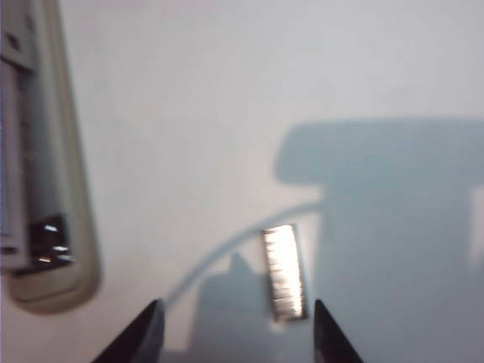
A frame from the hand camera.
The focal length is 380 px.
need to line the fingers up with the staples, which way, left or right?
Answer: Relative to the end effector, the staples falls on the right.
At what distance from the camera does the staples appear?
Answer: The image puts the staples at a depth of 14.4 centimeters.
